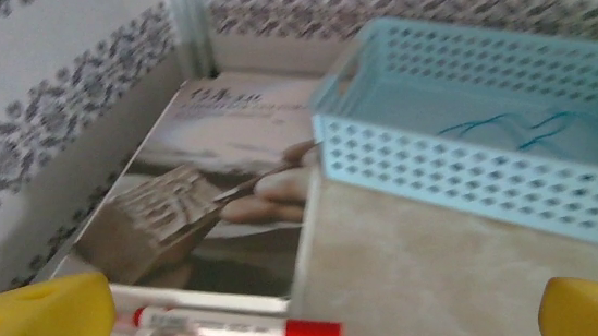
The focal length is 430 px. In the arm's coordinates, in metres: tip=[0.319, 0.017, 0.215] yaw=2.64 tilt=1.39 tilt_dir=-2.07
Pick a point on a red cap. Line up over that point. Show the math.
Red cap: pixel (314, 334)
Where the gripper would land: below the image
Offset right in the image ~ -0.011 m
Offset up in the image ~ 0.094 m
Image right, in the arm's axes = (cos(yaw), sin(yaw)) = (cos(2.64), sin(2.64)) = (-0.877, 0.481)
Image up, in the arm's axes = (-sin(yaw), cos(yaw)) = (-0.481, -0.877)
Move = offset right * image right + offset up * image up = -0.011 * (-0.877, 0.481) + 0.094 * (-0.481, -0.877) = (-0.036, -0.088) m
New position = tip + move = (0.319, 0.017) + (-0.036, -0.088) = (0.283, -0.071) m
Length of the move = sqrt((-0.036)**2 + (-0.088)**2) = 0.095 m
Lined up before the move (within 0.02 m)? 0.095 >= 0.02, so no
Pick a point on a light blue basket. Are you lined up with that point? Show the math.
Light blue basket: pixel (472, 176)
Where the gripper would land: below the image
Offset right in the image ~ 0.113 m
Offset up in the image ~ 0.203 m
Image right, in the arm's axes = (cos(yaw), sin(yaw)) = (cos(2.64), sin(2.64)) = (-0.877, 0.481)
Image up, in the arm's axes = (-sin(yaw), cos(yaw)) = (-0.481, -0.877)
Move = offset right * image right + offset up * image up = 0.113 * (-0.877, 0.481) + 0.203 * (-0.481, -0.877) = (-0.197, -0.124) m
New position = tip + move = (0.319, 0.017) + (-0.197, -0.124) = (0.122, -0.107) m
Length of the move = sqrt((-0.197)**2 + (-0.124)**2) = 0.233 m
Lined up (within 0.02 m)? 0.233 >= 0.02, so no
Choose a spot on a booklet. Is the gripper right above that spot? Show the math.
Booklet: pixel (200, 192)
Where the gripper would land: below the image
Offset right in the image ~ -0.107 m
Offset up in the image ~ 0.203 m
Image right, in the arm's axes = (cos(yaw), sin(yaw)) = (cos(2.64), sin(2.64)) = (-0.877, 0.481)
Image up, in the arm's axes = (-sin(yaw), cos(yaw)) = (-0.481, -0.877)
Move = offset right * image right + offset up * image up = -0.107 * (-0.877, 0.481) + 0.203 * (-0.481, -0.877) = (-0.004, -0.229) m
New position = tip + move = (0.319, 0.017) + (-0.004, -0.229) = (0.315, -0.212) m
Length of the move = sqrt((-0.004)**2 + (-0.229)**2) = 0.229 m
Lined up (within 0.02 m)? 0.229 >= 0.02, so no
